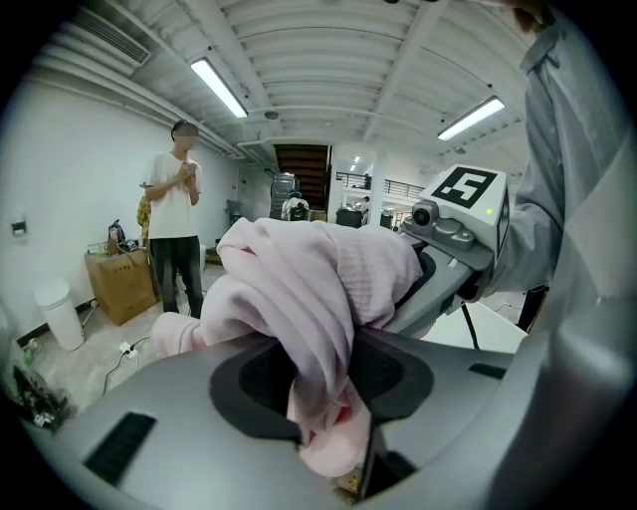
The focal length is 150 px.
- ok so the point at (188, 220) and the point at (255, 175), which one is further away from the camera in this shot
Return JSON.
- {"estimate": "point at (255, 175)"}
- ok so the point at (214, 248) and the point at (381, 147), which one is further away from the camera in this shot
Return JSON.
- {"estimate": "point at (214, 248)"}
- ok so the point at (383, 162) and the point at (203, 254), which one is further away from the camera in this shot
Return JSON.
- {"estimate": "point at (383, 162)"}
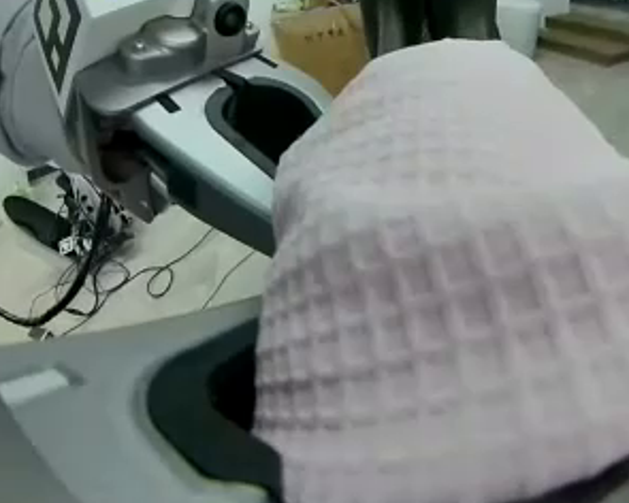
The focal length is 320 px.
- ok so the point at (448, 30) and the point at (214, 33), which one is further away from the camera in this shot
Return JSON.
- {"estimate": "point at (448, 30)"}
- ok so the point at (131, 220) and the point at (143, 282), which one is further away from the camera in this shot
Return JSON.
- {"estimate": "point at (131, 220)"}
